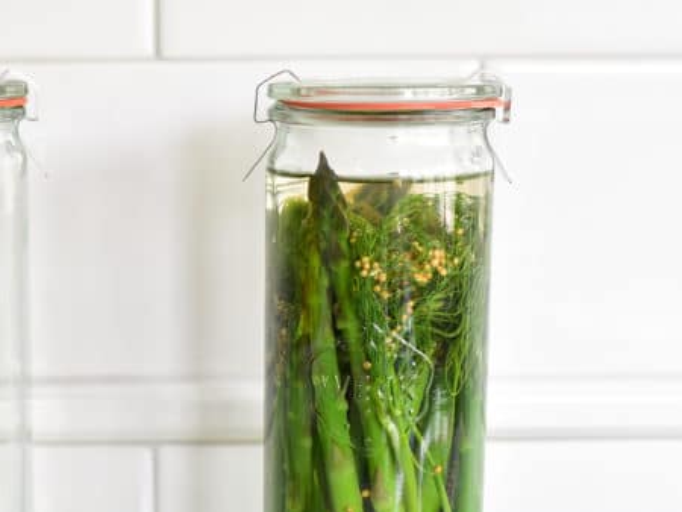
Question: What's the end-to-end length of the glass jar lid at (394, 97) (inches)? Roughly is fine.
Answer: 3 inches

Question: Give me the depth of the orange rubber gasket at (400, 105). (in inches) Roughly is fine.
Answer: 28 inches

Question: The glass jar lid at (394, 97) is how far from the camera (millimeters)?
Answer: 715 millimeters

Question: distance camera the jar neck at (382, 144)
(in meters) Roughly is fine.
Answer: 0.73 meters

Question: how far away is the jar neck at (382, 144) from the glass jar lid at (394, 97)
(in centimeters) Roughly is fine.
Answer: 2 centimeters

